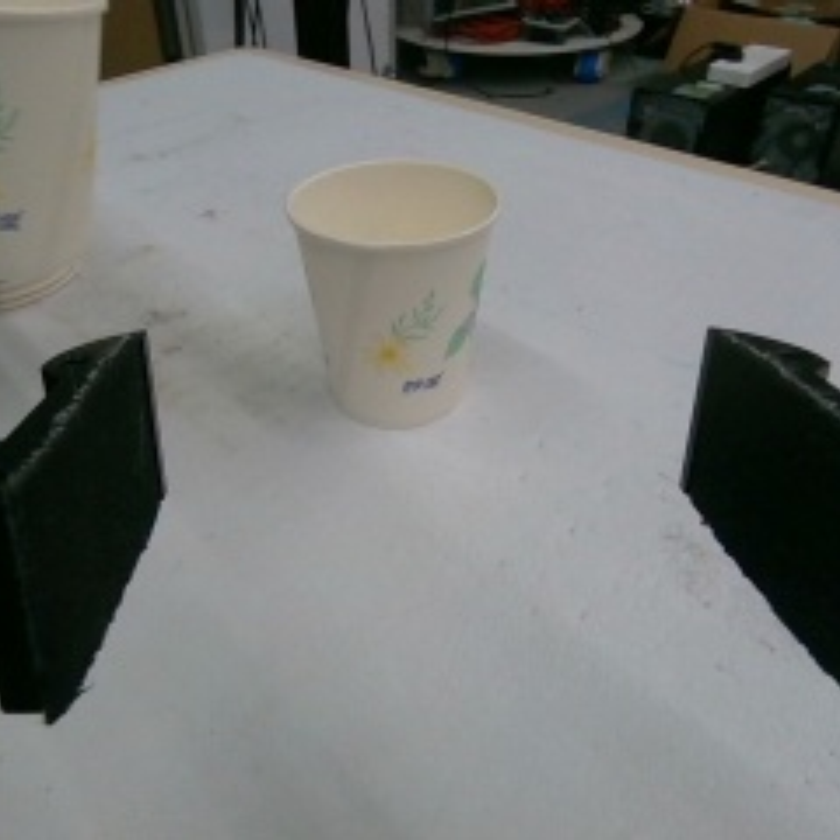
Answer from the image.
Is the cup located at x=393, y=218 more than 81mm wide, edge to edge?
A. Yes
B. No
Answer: B.
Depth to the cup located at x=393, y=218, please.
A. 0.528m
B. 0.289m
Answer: B.
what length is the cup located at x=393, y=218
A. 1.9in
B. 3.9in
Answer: B.
